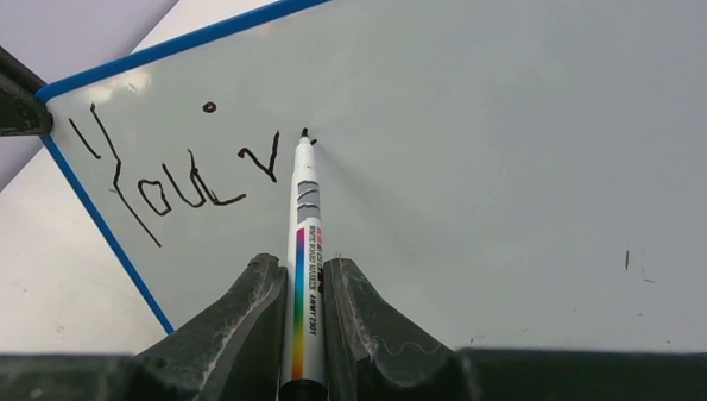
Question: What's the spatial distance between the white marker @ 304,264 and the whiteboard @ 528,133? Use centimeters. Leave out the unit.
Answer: 11.5

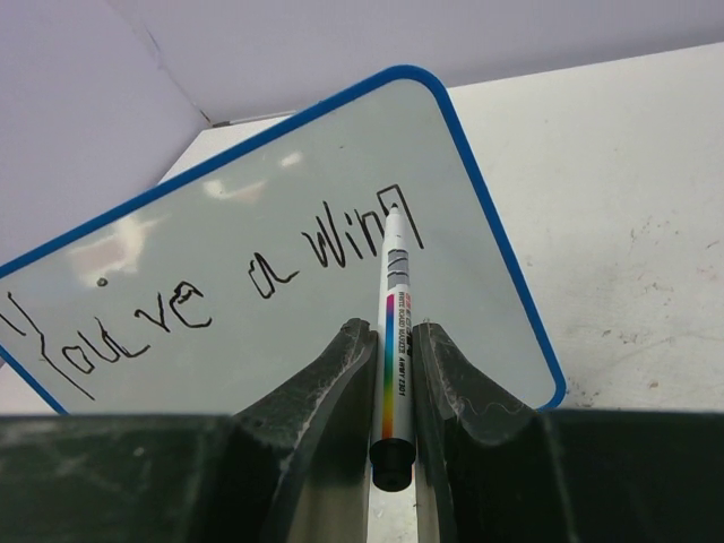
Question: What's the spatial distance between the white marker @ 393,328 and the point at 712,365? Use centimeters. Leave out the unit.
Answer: 23.8

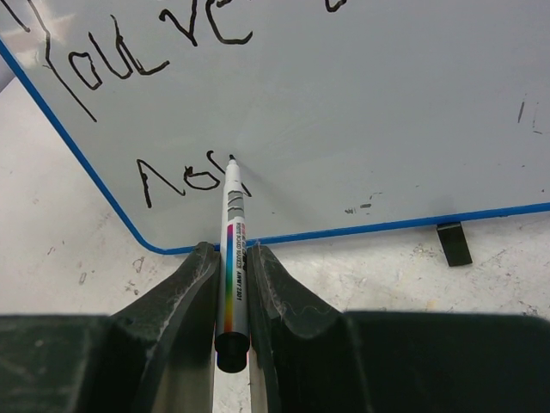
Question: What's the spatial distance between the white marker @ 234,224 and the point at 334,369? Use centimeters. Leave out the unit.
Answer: 12.3

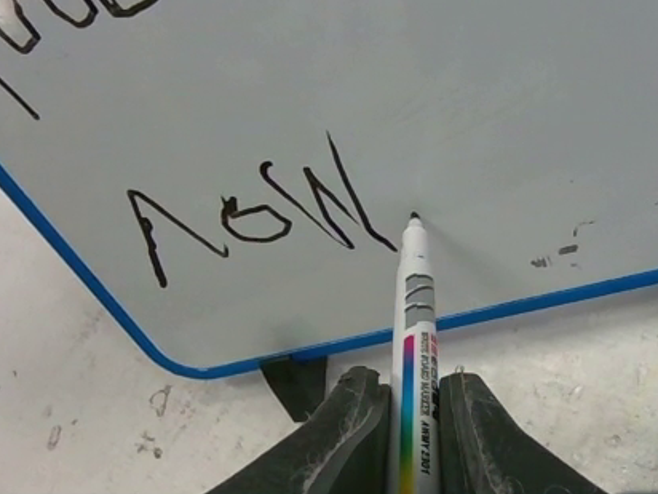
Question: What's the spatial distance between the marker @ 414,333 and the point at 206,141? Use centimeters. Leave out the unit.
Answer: 10.0

